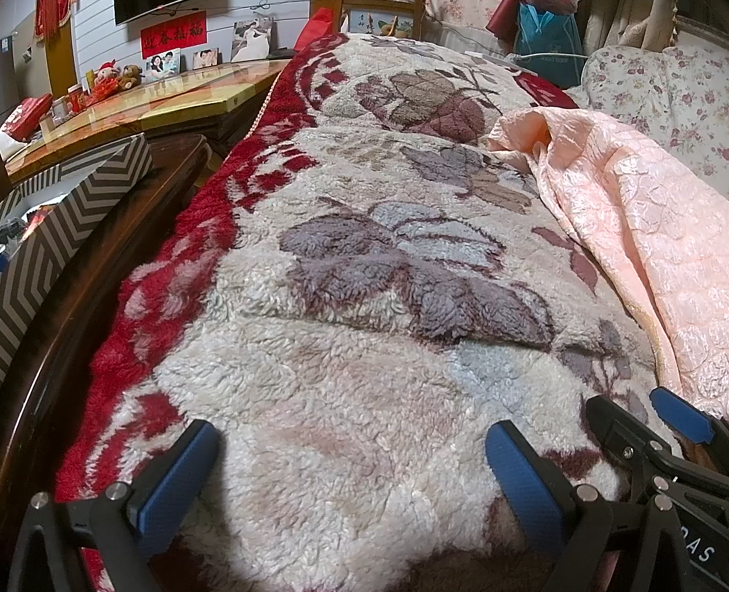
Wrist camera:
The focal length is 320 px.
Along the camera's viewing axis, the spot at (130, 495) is 5.3cm out.
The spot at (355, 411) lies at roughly 10.8cm from the camera.
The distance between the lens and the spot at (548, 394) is 12.0cm.
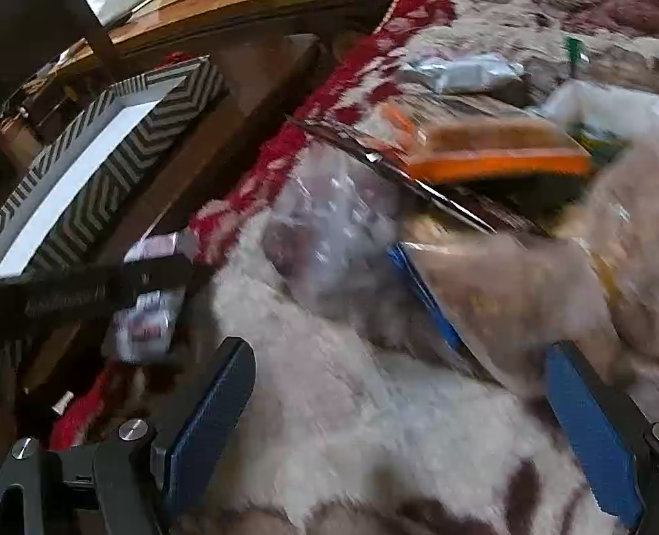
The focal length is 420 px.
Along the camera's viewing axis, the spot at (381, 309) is 17.0cm out.
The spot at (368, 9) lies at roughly 49.3cm from the camera.
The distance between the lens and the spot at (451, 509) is 12.8cm.
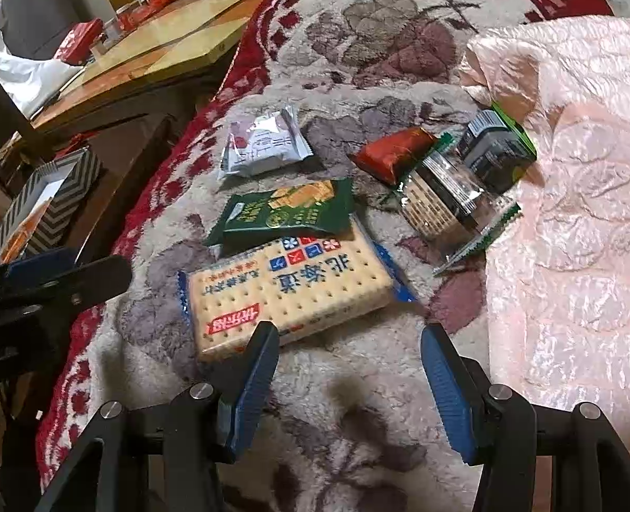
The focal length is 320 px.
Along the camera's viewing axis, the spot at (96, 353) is 20.5cm out.
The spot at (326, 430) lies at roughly 14.3cm from the camera.
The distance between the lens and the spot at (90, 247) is 26.5cm.
